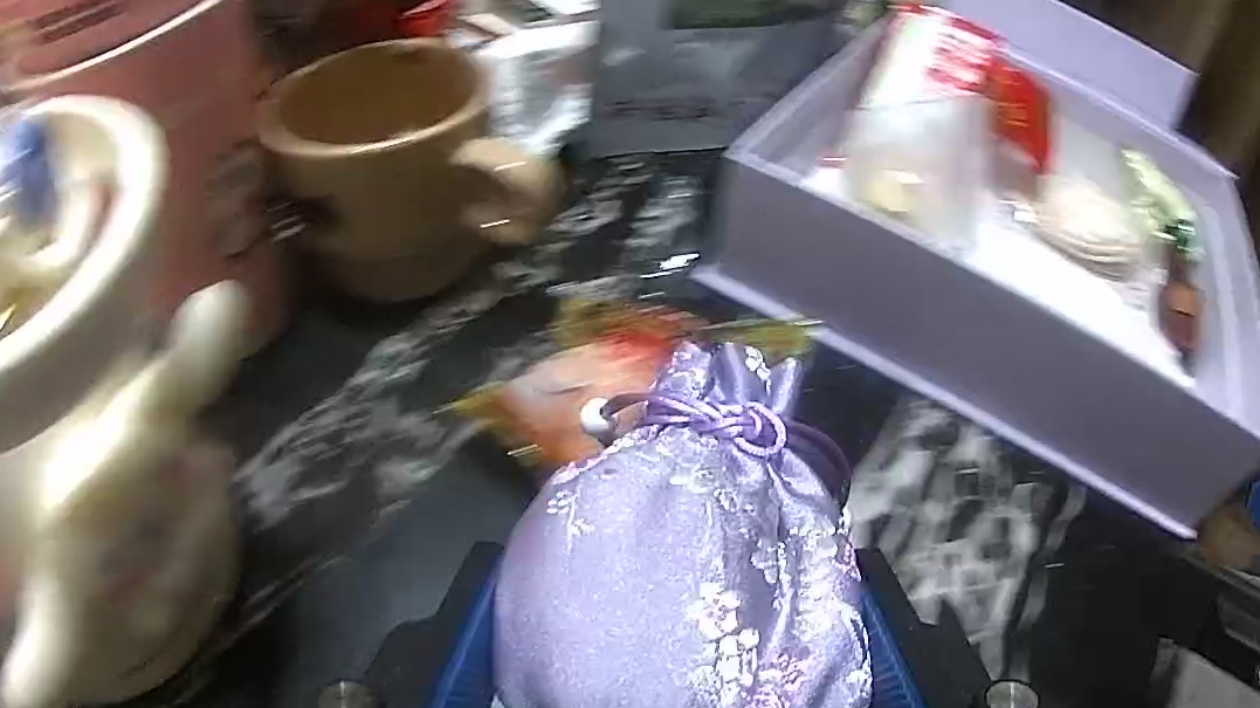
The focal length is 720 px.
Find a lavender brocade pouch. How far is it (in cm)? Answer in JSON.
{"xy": [675, 618], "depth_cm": 9.4}
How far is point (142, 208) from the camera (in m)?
0.10
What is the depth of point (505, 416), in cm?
19.6
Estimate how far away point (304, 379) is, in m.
0.23
